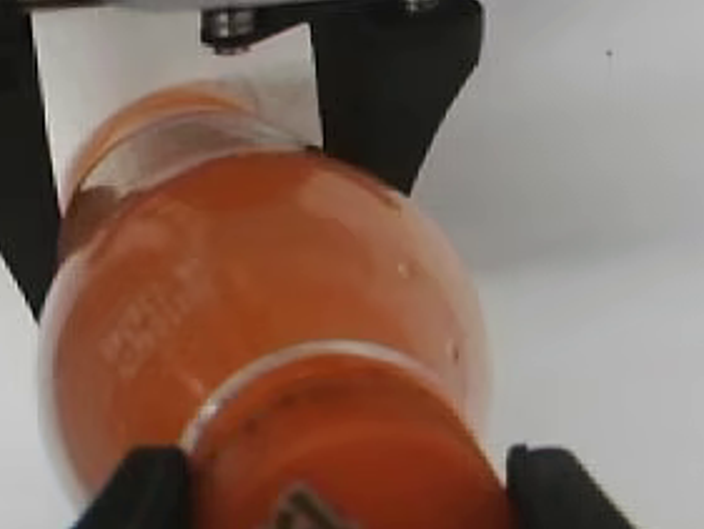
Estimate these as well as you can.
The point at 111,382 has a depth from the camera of 5.3 in.
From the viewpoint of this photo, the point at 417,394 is 4.5 in away.
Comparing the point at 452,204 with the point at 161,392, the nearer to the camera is the point at 161,392.
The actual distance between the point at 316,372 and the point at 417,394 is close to 0.4 in.
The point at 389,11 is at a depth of 8.6 in.
